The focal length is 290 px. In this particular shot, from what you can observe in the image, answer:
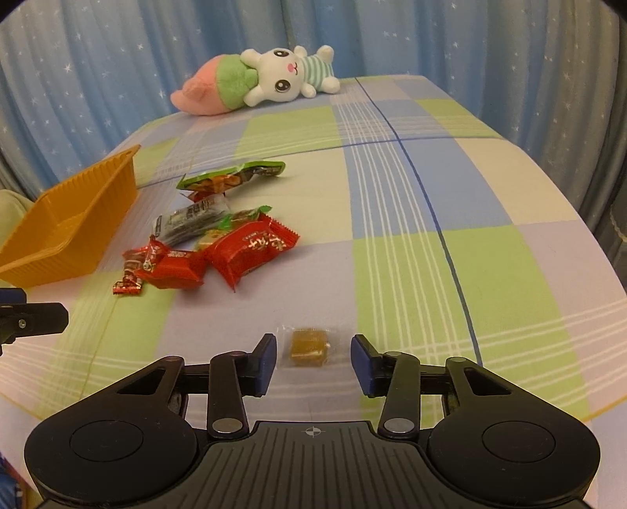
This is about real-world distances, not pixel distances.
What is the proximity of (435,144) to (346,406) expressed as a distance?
32.2cm

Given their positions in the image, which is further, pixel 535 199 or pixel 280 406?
pixel 535 199

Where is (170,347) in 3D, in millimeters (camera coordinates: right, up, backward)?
(-105, -57, -194)

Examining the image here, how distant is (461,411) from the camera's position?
0.188 feet

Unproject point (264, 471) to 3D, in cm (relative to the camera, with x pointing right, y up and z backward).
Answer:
(-0.9, -3.7, -4.4)

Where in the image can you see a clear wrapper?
[308,347]

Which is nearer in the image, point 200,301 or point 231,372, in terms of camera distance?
point 231,372

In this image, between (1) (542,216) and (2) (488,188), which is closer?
(1) (542,216)

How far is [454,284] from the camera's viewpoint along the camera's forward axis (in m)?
0.190

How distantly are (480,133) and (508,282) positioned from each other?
0.886 feet

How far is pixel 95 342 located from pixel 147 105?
32.81 inches

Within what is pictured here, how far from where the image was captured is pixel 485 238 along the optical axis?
0.213m

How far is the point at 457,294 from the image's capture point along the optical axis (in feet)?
0.605

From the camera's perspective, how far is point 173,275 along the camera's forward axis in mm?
201

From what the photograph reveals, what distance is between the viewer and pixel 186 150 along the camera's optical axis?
44.0 centimetres

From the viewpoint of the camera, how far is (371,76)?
1.950 ft

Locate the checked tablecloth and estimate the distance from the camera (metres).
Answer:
(431,235), 0.225 metres

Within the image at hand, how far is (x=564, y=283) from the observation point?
0.548ft

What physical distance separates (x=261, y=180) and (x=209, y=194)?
6.4 centimetres

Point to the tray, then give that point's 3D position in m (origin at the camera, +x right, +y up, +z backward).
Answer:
(78,204), at (-0.400, 0.115, -0.374)
